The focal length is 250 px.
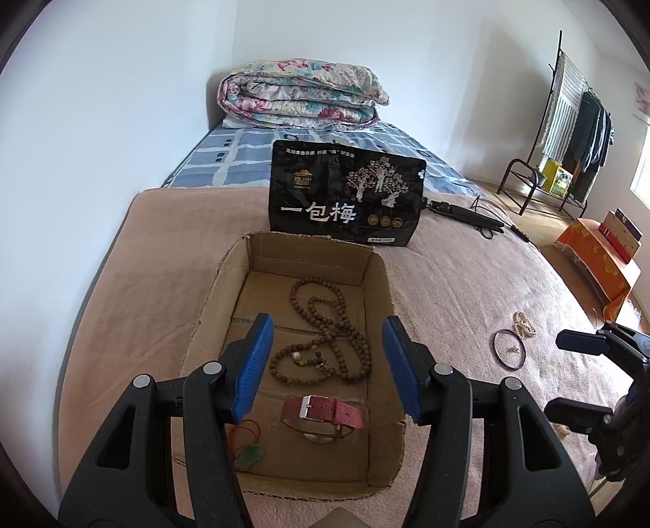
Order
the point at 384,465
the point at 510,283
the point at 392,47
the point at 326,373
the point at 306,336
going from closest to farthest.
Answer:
the point at 384,465 < the point at 326,373 < the point at 306,336 < the point at 510,283 < the point at 392,47

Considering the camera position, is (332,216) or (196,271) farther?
(332,216)

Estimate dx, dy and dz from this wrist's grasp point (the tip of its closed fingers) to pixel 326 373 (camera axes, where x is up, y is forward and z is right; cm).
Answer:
(-8.3, 10.1, 0.1)

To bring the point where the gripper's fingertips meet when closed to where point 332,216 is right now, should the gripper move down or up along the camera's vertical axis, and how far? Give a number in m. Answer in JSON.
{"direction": "up", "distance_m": 0.094}

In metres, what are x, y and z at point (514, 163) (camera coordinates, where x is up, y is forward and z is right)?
(0.779, 1.570, 1.591)

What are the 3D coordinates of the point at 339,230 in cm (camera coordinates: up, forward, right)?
(3.8, 38.1, 2.0)

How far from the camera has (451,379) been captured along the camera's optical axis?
0.069 m

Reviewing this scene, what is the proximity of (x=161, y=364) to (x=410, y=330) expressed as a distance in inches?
11.51

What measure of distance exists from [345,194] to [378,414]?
0.955 ft

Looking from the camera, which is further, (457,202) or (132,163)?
(457,202)

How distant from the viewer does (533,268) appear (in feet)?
1.416

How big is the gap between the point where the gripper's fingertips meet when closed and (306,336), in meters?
0.145

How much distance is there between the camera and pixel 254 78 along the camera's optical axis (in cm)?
77.8

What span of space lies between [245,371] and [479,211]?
0.688 metres

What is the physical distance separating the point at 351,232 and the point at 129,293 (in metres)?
0.340

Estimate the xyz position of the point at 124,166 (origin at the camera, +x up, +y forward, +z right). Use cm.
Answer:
(17.0, 33.9, -38.4)

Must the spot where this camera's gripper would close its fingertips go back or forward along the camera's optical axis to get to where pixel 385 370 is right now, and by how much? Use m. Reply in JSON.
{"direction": "forward", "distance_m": 0.076}

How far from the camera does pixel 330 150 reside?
33.1 cm

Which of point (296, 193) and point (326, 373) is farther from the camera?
point (296, 193)

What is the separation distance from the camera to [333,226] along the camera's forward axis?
1.232 ft

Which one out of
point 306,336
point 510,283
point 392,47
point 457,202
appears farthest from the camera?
point 392,47

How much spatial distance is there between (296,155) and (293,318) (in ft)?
0.710

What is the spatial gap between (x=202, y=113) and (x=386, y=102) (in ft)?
2.602

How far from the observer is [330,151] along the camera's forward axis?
331mm

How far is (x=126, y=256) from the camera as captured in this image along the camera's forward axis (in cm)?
30.2

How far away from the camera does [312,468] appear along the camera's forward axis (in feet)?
0.520

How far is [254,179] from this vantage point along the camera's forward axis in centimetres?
54.8
